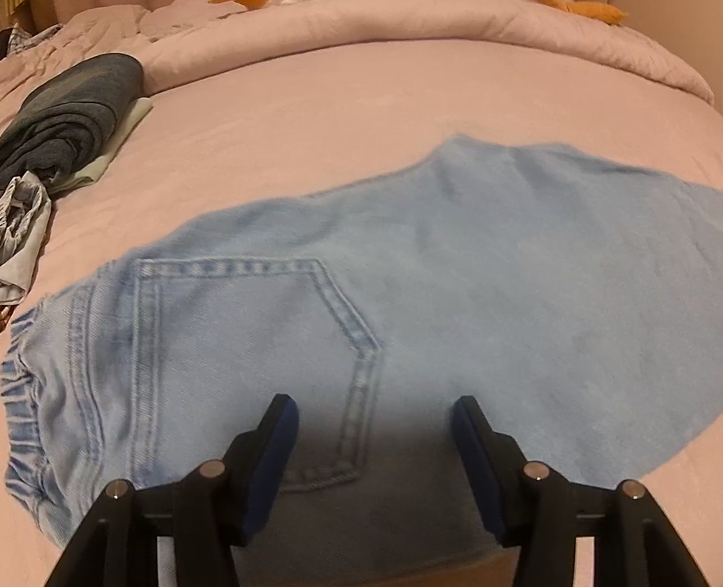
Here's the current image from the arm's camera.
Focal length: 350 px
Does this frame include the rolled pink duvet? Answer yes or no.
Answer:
Yes.
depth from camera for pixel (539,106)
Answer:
Approximately 10.2 inches.
